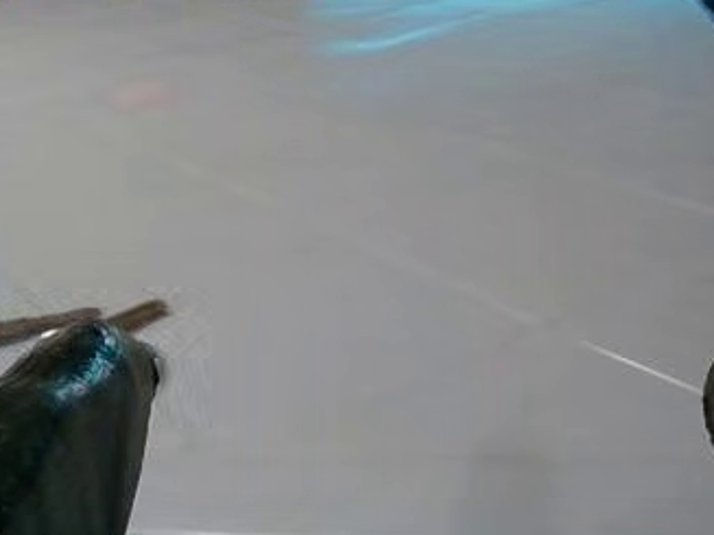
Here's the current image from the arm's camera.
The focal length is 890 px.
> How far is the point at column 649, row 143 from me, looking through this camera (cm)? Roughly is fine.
Around 45 cm
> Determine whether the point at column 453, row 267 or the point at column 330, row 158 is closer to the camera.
The point at column 453, row 267
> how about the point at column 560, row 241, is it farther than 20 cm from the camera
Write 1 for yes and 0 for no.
1
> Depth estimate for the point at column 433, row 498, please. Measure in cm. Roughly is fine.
Around 24 cm
